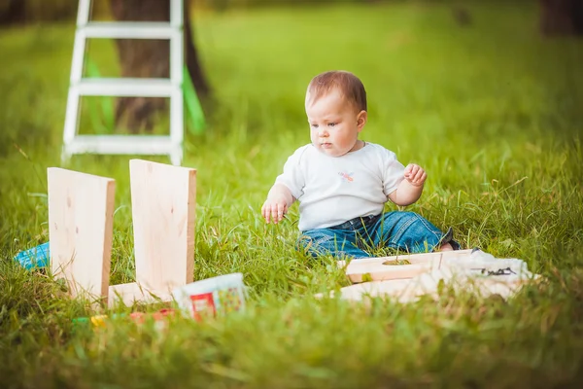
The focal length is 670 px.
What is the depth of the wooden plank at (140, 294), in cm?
271.1
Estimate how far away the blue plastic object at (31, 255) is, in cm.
298.6
